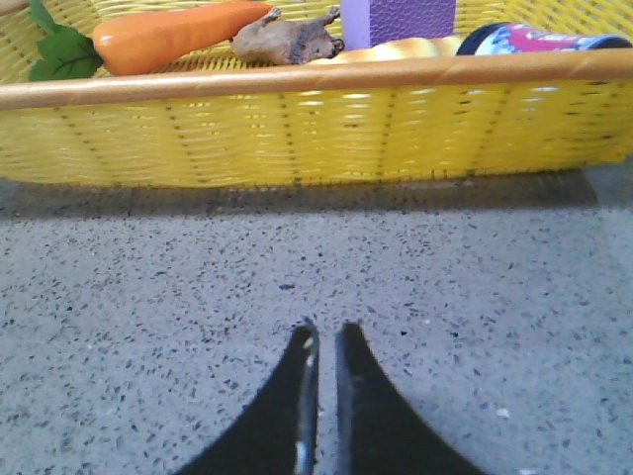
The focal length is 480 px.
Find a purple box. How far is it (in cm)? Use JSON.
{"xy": [372, 22], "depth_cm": 30.9}
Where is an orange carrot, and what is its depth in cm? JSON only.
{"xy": [135, 44], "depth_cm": 35.2}
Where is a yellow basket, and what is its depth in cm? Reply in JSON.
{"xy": [212, 121], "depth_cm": 19.9}
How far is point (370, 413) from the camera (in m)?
0.076
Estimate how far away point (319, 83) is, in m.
0.176
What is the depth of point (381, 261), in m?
0.204
